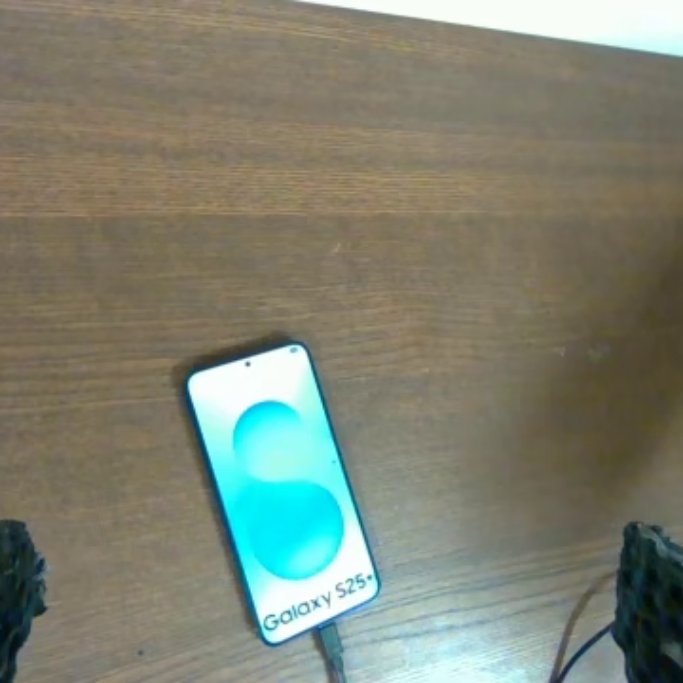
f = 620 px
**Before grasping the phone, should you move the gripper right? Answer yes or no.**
no

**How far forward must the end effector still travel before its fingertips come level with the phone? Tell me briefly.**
Something like 8.5 inches.

